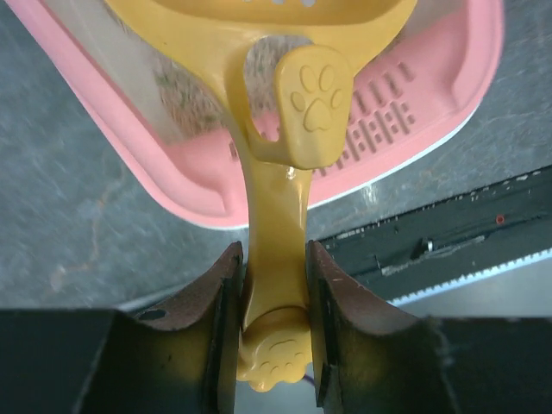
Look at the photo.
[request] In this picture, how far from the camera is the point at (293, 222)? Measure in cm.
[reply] 11.6 cm
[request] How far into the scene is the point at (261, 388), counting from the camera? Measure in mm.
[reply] 137 mm
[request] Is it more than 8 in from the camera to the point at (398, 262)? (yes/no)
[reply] Yes
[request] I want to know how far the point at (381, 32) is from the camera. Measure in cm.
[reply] 9.9 cm
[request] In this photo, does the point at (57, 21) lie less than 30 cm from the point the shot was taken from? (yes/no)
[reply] Yes
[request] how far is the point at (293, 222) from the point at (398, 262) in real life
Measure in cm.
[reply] 32.3 cm
